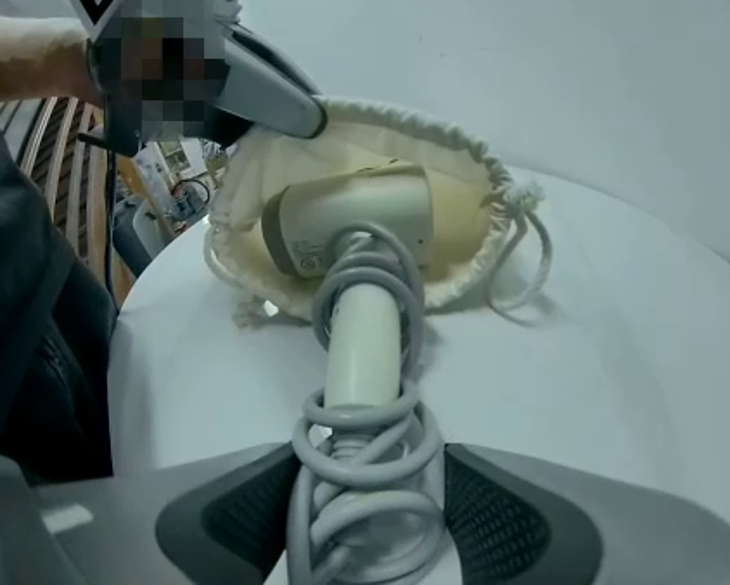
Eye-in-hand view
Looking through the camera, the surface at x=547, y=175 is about 32 cm away.
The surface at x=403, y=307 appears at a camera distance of 12 cm.
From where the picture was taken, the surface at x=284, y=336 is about 17 cm away.
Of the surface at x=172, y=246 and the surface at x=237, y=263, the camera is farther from the surface at x=172, y=246.
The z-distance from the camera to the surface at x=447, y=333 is 15 cm.
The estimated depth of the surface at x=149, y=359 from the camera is 19 cm.
